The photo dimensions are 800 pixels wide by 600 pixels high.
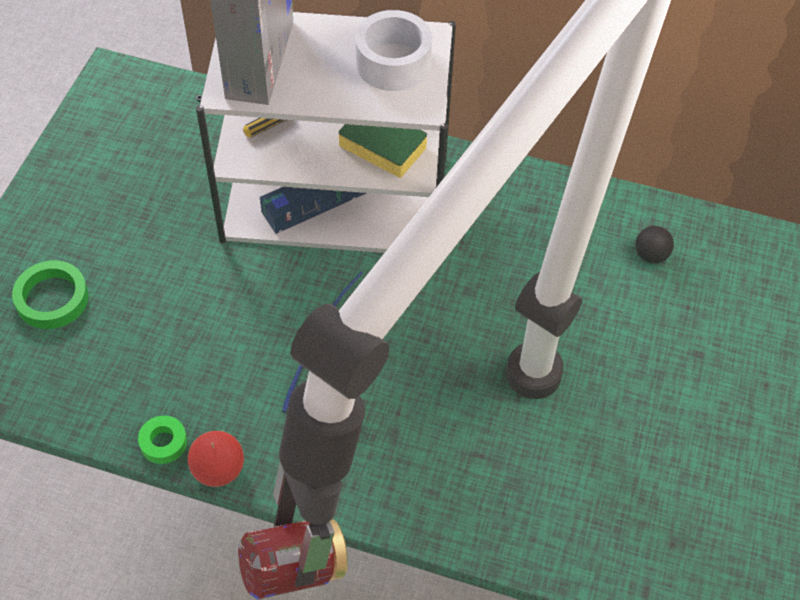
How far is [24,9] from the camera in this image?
3388mm

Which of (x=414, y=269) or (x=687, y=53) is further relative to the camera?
(x=687, y=53)

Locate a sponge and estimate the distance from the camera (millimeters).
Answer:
(384, 145), 1738 millimeters

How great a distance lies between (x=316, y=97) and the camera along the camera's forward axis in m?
1.640

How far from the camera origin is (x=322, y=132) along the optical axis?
1.792 m

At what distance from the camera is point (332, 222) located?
1.880 m

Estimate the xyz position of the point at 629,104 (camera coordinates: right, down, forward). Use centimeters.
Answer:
(24.4, -20.8, 131.9)

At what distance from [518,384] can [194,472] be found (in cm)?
45.4

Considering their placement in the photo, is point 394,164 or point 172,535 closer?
point 394,164

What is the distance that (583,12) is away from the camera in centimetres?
115.0

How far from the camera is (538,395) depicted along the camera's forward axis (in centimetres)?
171.6

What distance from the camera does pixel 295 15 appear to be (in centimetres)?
172.3

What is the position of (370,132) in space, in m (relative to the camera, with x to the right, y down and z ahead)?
(-0.042, -0.236, 1.751)

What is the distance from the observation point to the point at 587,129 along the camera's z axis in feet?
4.467

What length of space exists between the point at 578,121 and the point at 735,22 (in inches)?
15.30

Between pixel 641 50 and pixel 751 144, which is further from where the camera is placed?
pixel 751 144

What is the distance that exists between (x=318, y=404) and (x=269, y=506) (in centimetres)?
56.3

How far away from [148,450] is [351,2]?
999 millimetres
